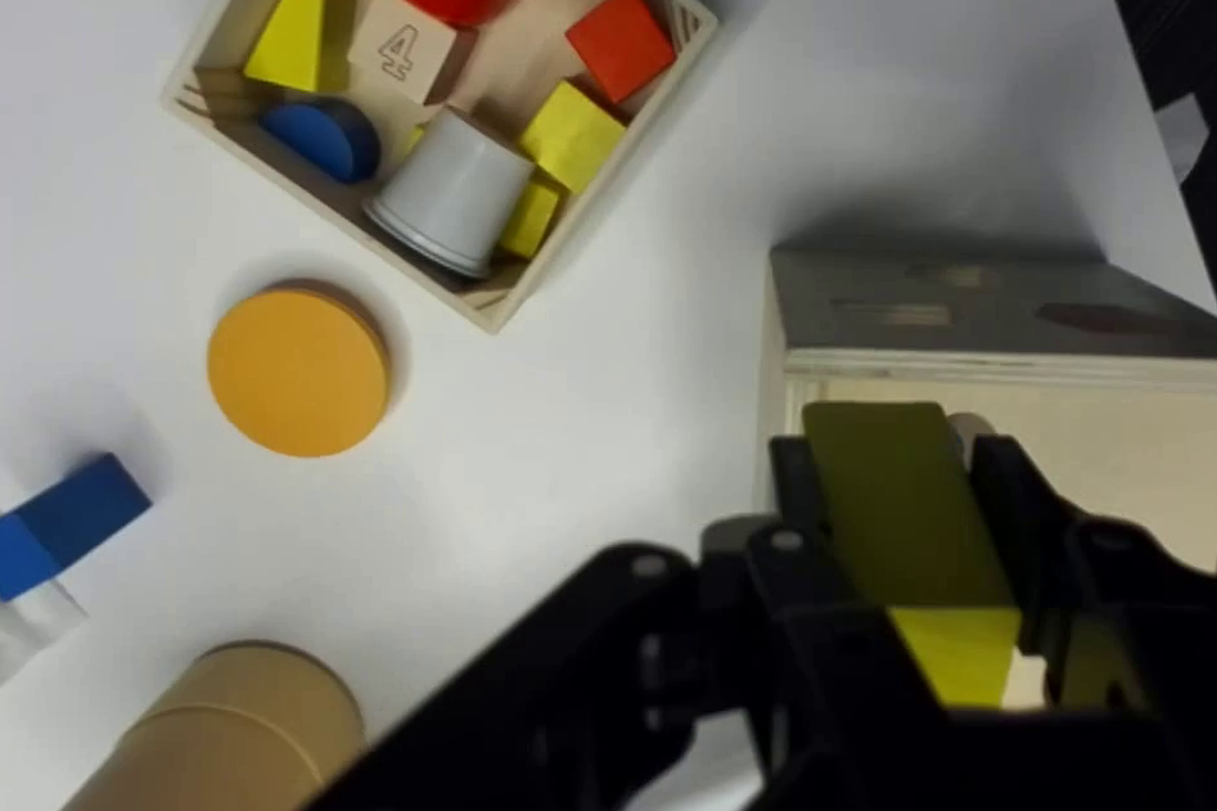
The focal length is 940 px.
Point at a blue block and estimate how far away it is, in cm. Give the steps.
Position in the image: (39, 537)
Edges: (37, 496), (75, 560)
Span in pixels = √((75 − 37)² + (560 − 496)²) = 74 px
Physical span ≈ 2.8 cm
Distance = focal length × physical span / span in pixels = 940 × 2.8 / 74 = 35.6 cm
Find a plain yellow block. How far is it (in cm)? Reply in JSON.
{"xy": [296, 59], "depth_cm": 32.4}
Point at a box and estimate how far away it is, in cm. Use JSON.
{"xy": [536, 46], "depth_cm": 34.5}
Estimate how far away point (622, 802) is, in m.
0.113
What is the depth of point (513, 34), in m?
0.345
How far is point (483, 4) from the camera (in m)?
0.320
